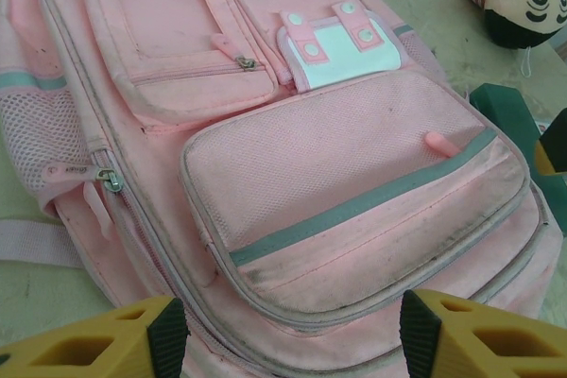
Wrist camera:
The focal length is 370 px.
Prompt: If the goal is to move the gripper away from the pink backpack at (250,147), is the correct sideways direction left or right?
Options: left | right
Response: right

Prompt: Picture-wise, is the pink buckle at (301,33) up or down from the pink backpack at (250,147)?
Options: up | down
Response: up

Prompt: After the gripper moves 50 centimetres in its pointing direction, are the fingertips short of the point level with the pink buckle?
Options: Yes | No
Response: No

